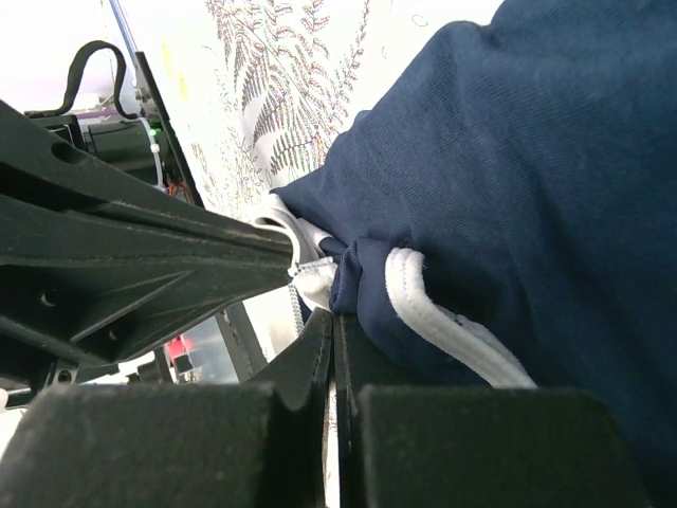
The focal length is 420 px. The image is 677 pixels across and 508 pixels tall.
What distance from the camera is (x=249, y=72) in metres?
0.188

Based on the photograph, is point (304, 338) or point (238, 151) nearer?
point (304, 338)

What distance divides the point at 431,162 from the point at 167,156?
336mm

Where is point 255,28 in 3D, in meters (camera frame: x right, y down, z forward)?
(-0.035, -0.096, 0.171)

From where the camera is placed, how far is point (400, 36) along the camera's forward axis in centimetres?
10.3

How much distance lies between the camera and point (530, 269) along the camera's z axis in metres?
0.079

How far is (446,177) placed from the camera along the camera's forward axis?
3.54 inches

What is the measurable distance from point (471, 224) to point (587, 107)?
0.031 meters

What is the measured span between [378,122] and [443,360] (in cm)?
5.9

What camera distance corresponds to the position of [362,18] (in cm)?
11.4

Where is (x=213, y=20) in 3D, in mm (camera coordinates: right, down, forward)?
(-64, -121, 210)

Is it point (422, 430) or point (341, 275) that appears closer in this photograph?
point (422, 430)

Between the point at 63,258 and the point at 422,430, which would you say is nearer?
the point at 422,430

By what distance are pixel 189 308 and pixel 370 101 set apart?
0.318 feet

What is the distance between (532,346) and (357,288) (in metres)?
0.054

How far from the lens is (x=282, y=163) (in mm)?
183

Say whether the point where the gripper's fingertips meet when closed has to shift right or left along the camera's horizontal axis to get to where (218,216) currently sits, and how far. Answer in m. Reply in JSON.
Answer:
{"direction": "left", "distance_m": 0.040}

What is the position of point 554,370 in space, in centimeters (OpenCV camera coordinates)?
(4.5, 2.3, 8.5)

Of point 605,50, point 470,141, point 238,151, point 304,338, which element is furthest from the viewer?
point 238,151

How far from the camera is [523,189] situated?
0.247 ft

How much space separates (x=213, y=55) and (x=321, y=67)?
11.6 cm

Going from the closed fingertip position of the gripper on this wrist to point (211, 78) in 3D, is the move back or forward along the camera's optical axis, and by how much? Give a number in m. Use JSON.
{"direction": "forward", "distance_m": 0.088}

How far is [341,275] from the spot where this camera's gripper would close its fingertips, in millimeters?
23

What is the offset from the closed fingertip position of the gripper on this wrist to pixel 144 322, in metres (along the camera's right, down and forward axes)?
(-0.071, 0.005, 0.005)

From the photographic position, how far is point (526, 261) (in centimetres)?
7.9

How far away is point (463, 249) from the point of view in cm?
9.1

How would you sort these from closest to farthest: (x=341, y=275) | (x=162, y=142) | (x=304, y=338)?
(x=304, y=338)
(x=341, y=275)
(x=162, y=142)
